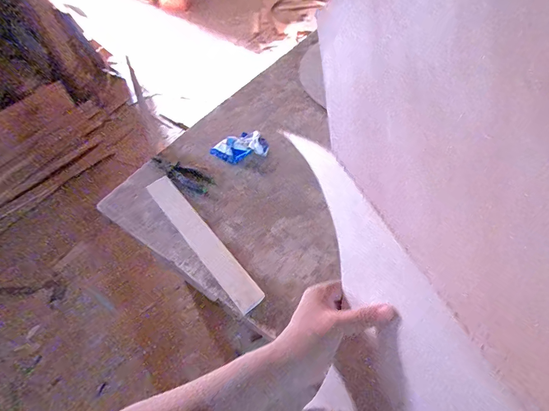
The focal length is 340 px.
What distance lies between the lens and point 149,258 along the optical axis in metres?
0.729

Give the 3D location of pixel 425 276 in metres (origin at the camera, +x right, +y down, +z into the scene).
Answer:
(0.152, 0.072, 0.340)

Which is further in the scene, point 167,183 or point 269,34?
point 269,34

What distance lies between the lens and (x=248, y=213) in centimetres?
76.8

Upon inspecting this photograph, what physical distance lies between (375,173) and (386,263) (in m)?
0.102

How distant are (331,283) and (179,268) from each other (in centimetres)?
37.7

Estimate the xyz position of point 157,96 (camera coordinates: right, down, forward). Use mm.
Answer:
(-719, -672, 2127)

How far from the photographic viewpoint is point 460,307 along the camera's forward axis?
12.37 inches

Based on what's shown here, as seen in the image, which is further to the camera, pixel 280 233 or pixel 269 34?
pixel 269 34

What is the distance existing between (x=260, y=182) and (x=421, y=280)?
0.522m

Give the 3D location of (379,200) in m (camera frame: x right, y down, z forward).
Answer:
(0.119, -0.005, 0.384)

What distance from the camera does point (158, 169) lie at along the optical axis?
2.706 ft

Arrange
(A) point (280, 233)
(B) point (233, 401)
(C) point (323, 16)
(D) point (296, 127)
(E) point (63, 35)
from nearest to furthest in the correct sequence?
(B) point (233, 401), (C) point (323, 16), (A) point (280, 233), (D) point (296, 127), (E) point (63, 35)

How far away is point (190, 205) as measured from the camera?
2.527 ft

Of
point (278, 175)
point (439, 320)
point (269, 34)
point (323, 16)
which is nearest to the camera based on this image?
point (439, 320)

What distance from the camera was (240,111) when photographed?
0.950m

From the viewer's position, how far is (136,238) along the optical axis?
75.9 cm

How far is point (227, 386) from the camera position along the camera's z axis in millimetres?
373

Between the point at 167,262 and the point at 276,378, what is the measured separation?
1.326ft

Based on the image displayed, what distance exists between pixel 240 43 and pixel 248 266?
7.095 feet

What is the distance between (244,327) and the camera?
2.090ft

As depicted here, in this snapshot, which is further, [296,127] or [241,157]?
[296,127]

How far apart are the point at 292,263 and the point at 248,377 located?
33.0 centimetres
